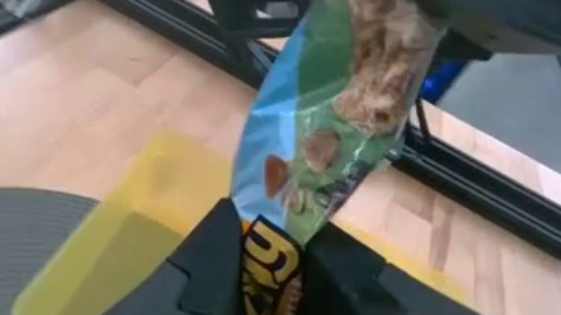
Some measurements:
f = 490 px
Is the distance from the camera to the point at [489, 297] smaller than the distance from the camera to the point at [134, 29]?

yes

what depth is the point at [475, 122] at
Report lengths in centimeters. Use a full sentence.

The picture puts the point at [475, 122] at a depth of 277.9cm.

Check which of the point at [543, 210] and the spot located at [323, 145] is farther from the camera. Use a full sentence.

Comparing how far the point at [543, 210] and the spot located at [323, 145] are from the camera, the farther is the point at [543, 210].

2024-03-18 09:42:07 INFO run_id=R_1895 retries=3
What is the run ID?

R_1895

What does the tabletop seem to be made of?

Light wood

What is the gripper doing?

It is holding a colourful snack-style wrapper in its jaws.

Which is nearer to the camera, would you say: the point at [373, 61] or the point at [184, 20]? Use a full sentence.

Of the two, the point at [373, 61] and the point at [184, 20], the one nearest the camera is the point at [373, 61].

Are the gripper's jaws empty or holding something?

They are holding something.

